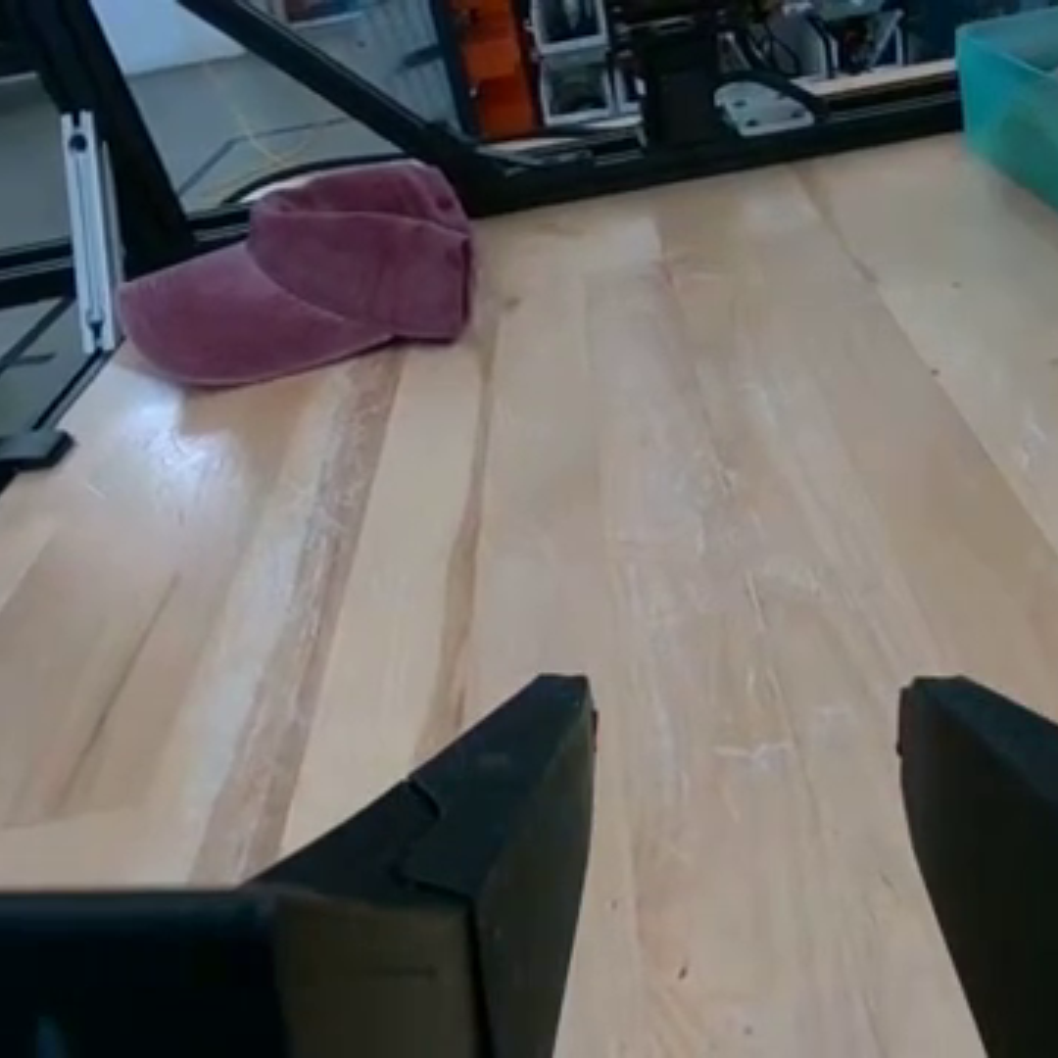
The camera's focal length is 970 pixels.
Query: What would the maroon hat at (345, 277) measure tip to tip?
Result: about 7.3 inches
